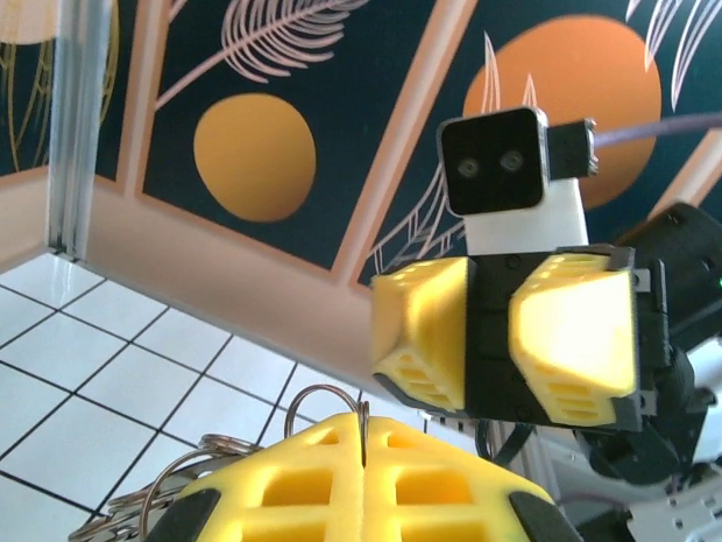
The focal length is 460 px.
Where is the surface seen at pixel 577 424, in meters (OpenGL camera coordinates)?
(0.070, -0.050, -0.149)

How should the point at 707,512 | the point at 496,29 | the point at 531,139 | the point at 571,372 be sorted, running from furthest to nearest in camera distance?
the point at 496,29 → the point at 707,512 → the point at 531,139 → the point at 571,372

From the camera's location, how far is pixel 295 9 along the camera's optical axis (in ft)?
1.81

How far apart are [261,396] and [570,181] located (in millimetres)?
484

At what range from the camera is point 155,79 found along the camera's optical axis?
612 mm

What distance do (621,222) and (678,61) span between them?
0.621 feet

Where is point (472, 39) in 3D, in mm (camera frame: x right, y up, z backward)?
(129, 269, -534)

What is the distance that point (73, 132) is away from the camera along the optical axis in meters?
0.64

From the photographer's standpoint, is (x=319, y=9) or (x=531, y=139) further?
(x=319, y=9)

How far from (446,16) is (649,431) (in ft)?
1.56

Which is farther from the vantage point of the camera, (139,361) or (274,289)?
(274,289)

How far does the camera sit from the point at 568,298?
117 millimetres

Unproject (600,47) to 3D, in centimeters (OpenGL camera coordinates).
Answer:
(26.9, 25.1, -51.8)

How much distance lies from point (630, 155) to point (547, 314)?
54.8 centimetres

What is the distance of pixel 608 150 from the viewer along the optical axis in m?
0.56

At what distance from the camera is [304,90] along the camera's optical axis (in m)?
0.59

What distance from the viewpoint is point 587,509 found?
2.040 ft

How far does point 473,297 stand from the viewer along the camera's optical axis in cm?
19.1

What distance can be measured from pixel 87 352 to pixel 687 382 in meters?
0.58

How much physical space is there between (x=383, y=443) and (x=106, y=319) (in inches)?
24.07

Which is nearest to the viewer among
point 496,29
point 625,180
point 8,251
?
point 496,29

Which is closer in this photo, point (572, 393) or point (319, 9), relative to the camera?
point (572, 393)

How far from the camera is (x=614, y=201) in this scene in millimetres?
585
